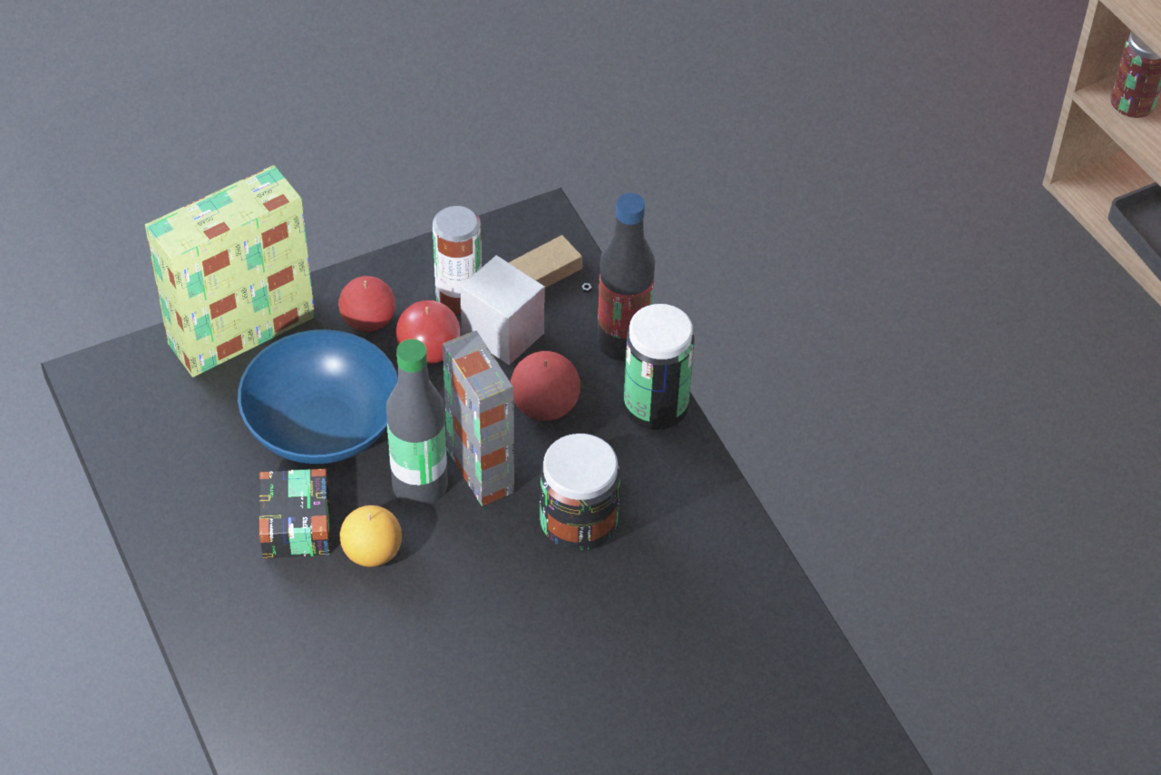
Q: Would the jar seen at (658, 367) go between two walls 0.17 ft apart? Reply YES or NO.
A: NO
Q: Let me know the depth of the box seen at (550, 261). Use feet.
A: Its depth is about 8.9 ft.
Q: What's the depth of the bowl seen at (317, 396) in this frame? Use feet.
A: Maybe 8.5 ft.
